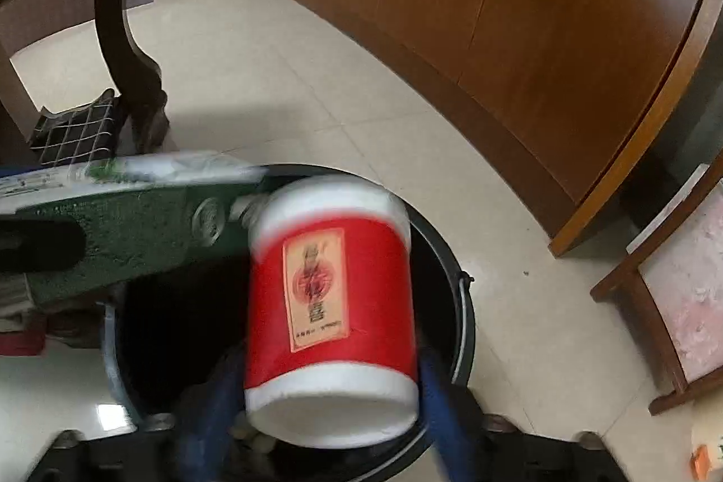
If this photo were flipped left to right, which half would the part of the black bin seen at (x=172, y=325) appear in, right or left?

Right

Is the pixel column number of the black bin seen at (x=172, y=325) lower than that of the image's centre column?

Yes

